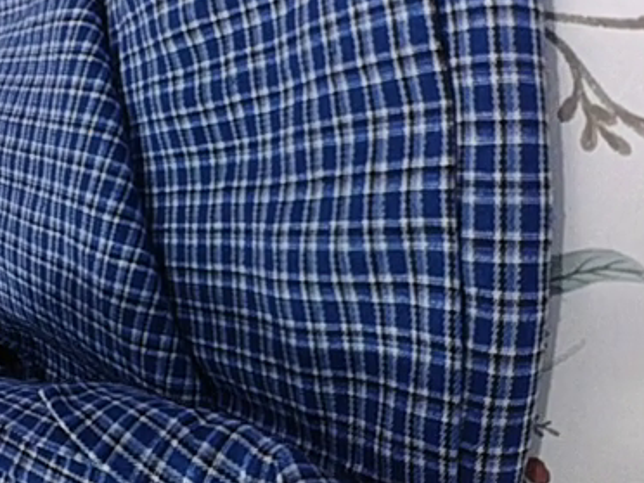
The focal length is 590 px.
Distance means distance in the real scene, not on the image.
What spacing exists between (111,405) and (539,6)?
11.1 cm

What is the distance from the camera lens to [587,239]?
8.9 cm

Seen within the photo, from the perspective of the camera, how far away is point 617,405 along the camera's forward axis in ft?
0.286

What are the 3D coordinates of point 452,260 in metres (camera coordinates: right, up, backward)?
(0.021, -0.003, -0.091)

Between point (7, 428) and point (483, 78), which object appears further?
point (7, 428)

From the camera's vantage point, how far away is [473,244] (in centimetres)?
8.9

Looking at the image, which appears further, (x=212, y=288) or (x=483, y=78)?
(x=212, y=288)

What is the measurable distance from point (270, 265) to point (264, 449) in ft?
0.113

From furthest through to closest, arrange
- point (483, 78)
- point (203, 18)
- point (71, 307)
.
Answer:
point (71, 307) → point (203, 18) → point (483, 78)

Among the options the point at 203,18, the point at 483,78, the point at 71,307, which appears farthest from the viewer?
the point at 71,307

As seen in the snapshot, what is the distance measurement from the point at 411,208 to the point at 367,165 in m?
0.011

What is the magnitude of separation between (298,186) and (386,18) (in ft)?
0.111

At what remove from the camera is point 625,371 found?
0.283 feet

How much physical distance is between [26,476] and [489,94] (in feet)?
0.402

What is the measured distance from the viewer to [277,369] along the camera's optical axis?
0.378ft

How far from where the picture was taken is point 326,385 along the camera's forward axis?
0.108 metres

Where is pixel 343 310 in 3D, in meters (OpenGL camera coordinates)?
(0.004, -0.012, -0.103)

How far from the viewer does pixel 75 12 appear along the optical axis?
134 millimetres

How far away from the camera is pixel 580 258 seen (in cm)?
9.0

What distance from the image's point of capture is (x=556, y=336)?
0.305ft

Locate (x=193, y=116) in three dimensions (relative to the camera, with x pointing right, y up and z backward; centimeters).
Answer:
(-2.7, 2.6, -12.1)

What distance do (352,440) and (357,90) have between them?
63 millimetres

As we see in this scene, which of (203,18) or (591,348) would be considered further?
(203,18)
